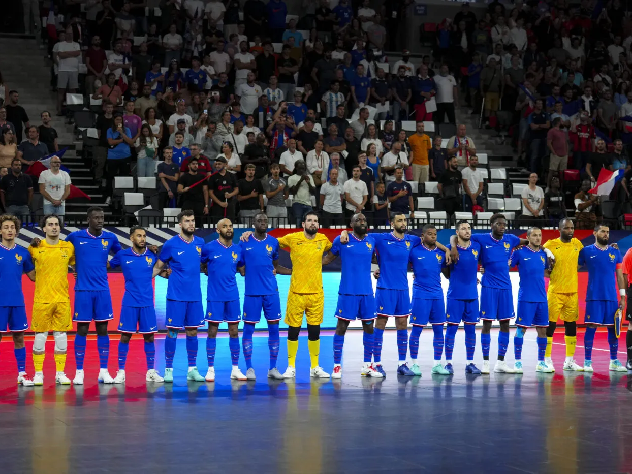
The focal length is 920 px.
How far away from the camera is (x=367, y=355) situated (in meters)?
13.5

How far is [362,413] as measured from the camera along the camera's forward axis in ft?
34.6

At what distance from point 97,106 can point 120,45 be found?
5.97ft

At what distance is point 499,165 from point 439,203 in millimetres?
5480

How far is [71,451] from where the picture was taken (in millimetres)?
8502

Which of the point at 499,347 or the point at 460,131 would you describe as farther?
the point at 460,131

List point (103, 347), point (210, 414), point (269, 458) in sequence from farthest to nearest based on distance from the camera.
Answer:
point (103, 347)
point (210, 414)
point (269, 458)

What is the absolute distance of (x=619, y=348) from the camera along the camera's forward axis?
17.3 metres

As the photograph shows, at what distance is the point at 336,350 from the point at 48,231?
14.3ft

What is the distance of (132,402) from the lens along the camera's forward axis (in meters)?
11.1

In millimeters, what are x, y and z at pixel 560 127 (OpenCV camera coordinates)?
(6567, -2946, 24846)

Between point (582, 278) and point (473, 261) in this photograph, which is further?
point (582, 278)

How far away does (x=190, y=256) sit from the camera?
12894mm

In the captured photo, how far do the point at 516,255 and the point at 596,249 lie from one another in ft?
4.47

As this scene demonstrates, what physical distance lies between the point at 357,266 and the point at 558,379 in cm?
332

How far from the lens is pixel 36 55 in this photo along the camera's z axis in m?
26.0

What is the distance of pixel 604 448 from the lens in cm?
892

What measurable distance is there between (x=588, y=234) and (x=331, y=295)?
6.00m

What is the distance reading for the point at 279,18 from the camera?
26.2 metres

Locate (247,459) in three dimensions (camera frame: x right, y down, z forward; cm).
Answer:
(-61, 200, 830)

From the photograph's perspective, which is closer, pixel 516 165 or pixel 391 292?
pixel 391 292

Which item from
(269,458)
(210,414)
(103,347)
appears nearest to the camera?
(269,458)

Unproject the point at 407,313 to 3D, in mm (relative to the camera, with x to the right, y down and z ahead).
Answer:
(1343, 1123, 13629)
